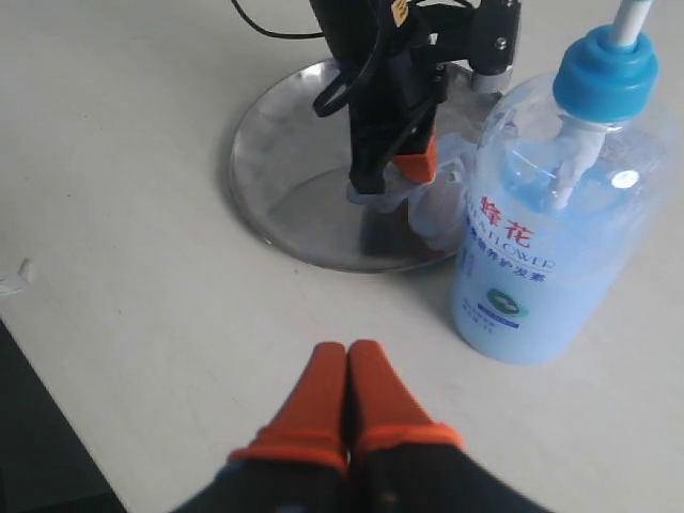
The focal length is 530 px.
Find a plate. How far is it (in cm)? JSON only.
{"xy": [289, 181], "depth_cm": 46.7}
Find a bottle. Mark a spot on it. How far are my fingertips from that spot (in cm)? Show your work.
Where the fingertips would meet: at (346, 383), depth ≈ 12.0 cm
Bottle: at (550, 245), depth ≈ 24.2 cm
Ahead = object depth − fingertip depth = 24.2 − 12.0 = 12.2 cm
Right of the fingertips ≈ 9.5 cm
Down from the fingertips ≈ -2.9 cm
Total distance = √(ahead² + right² + down²) = √(12.2² + 9.5² + (-2.9)²) = 15.7 cm
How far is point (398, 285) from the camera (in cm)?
40.1
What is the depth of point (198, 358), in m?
0.382
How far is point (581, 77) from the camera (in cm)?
20.6
